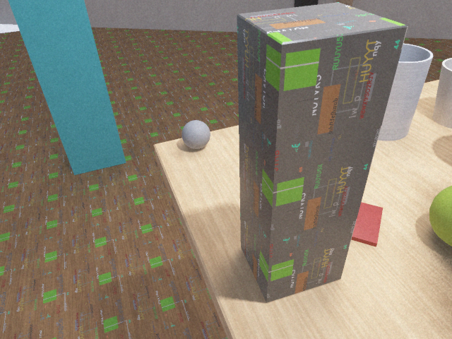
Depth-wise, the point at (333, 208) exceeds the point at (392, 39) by 3 inches.
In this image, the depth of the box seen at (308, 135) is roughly 8 inches.
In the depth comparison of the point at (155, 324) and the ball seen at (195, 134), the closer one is the ball seen at (195, 134).
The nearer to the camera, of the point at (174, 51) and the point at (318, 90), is the point at (318, 90).
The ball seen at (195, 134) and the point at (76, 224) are 46 inches apart.
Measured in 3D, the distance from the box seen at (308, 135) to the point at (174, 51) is 126 inches.
